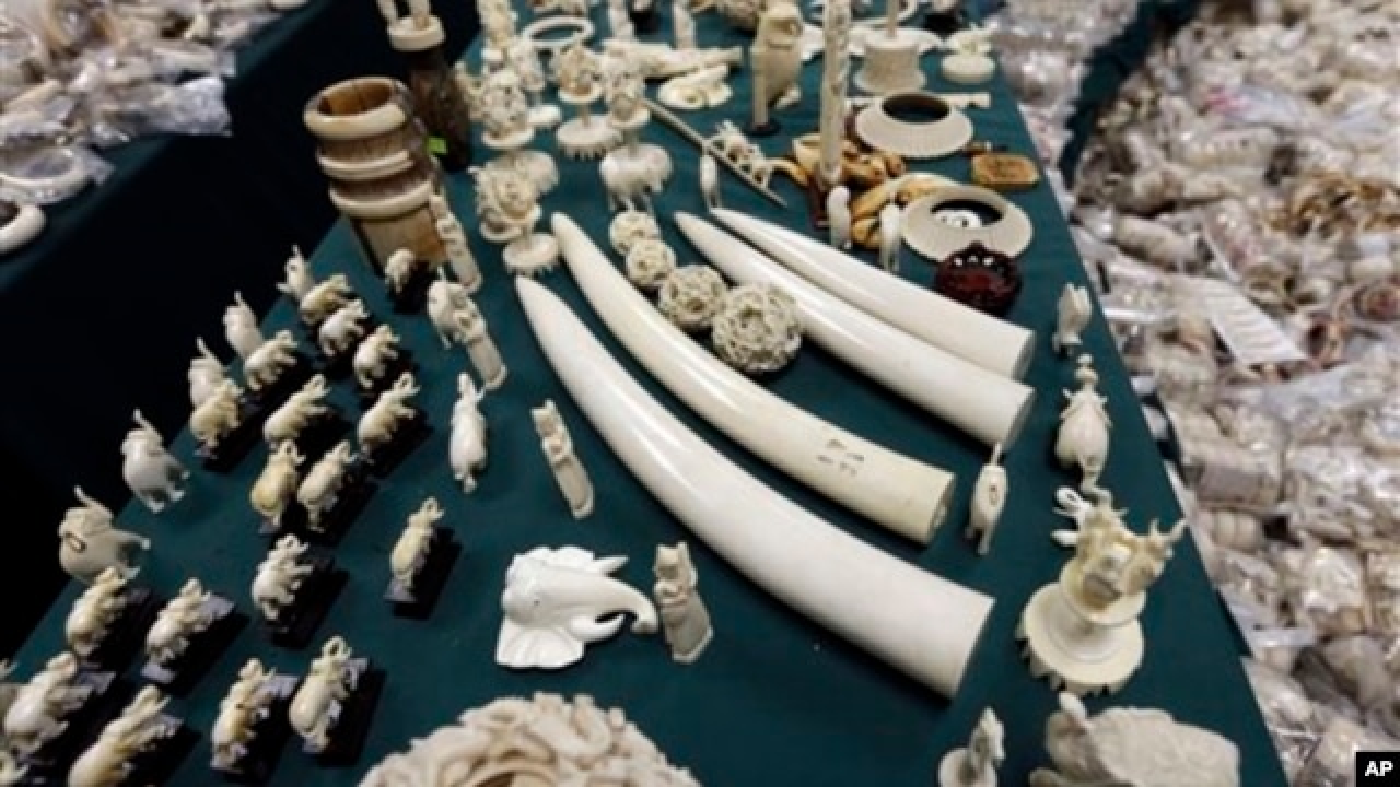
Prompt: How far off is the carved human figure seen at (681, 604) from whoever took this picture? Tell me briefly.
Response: Somewhere near 24.7 inches.

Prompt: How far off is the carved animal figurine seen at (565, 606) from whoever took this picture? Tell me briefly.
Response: Somewhere near 26.5 inches.

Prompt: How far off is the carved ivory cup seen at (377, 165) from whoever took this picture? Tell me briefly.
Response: Somewhere near 36.1 inches.

